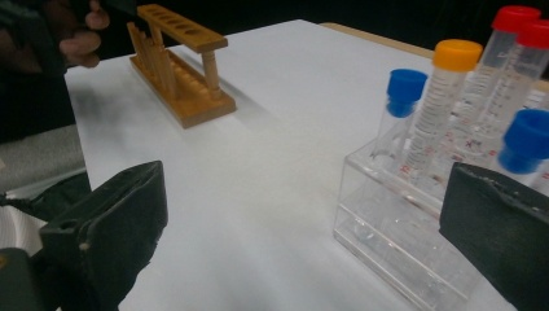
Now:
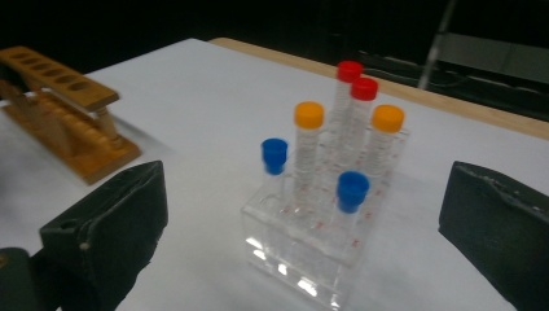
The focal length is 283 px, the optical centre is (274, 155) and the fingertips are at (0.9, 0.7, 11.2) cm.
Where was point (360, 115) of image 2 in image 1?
[525, 72]
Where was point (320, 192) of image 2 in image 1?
[449, 159]
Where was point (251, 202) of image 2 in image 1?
[359, 153]
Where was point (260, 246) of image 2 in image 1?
[358, 212]
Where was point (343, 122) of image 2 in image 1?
[487, 91]
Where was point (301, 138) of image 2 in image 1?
[434, 90]
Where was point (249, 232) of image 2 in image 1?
[347, 192]
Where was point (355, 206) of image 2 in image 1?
[535, 162]
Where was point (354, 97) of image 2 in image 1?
[521, 46]
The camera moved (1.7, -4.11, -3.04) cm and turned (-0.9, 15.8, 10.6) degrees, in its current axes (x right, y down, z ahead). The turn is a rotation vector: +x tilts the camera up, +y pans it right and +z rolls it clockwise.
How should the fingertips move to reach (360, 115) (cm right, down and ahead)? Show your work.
Match in image 1: (525, 72)
Lens distortion: small
Without the rotation = (525, 72) rotated by (0.9, -15.8, -10.6) degrees = (396, 50)
Shift in y = 50 - 115 = -65 px
Pixels from centre = 50 - 155 = -105 px
Depth = (focal length * move down - pixels from centre * move ahead) / shift = (283 * (-4.11) - (-105) * (-3.04)) / (-65) = (-1163.13 - 319.2) / (-65) = -1482.33 / (-65) = 22.8 cm
Right of the camera = (x - centre x) * depth / focal length = (360 - 274) * 22.8 / 283 = 6.9 cm
Down from the camera = (y - centre y) * depth / focal length = (115 - 155) * 22.8 / 283 = -3.2 cm
From the fingertips = (right, down, depth) - fingertips = (6.9, -3.2, 22.8) - (0.9, 0.7, 11.2) = (6.0, -3.9, 11.6) cm
Is that point where the fingertips would close? no
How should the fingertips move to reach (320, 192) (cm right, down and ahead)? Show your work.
Match in image 1: (449, 159)
Lens distortion: small
Without the rotation = (449, 159) rotated by (0.9, -15.8, -10.6) degrees = (353, 132)
Shift in y = 132 - 192 = -60 px
Pixels from centre = 132 - 155 = -23 px
Depth = (focal length * move down - pixels from centre * move ahead) / shift = (283 * (-4.11) - (-23) * (-3.04)) / (-60) = (-1163.13 - 69.92) / (-60) = -1233.05 / (-60) = 20.6 cm
Right of the camera = (x - centre x) * depth / focal length = (320 - 274) * 20.6 / 283 = 3.3 cm
Down from the camera = (y - centre y) * depth / focal length = (192 - 155) * 20.6 / 283 = 2.7 cm
From the fingertips = (right, down, depth) - fingertips = (3.3, 2.7, 20.6) - (0.9, 0.7, 11.2) = (2.4, 2.0, 9.4) cm
Is that point where the fingertips would close? no
